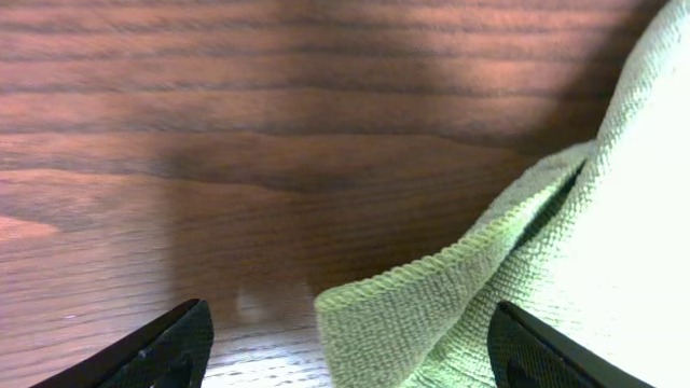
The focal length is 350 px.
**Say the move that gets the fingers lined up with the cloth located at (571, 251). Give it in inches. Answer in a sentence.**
Relative to where the gripper currently aims, the cloth located at (571, 251) lies 2.7 inches right and 0.4 inches up.

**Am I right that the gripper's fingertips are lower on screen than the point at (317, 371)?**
No.

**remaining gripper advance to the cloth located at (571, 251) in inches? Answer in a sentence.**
Along the gripper's pointing direction, the cloth located at (571, 251) lies ahead of the fingertips by 0.6 inches.

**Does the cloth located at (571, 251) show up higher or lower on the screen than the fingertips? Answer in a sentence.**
In the 2D image, the cloth located at (571, 251) appears higher than the fingertips.

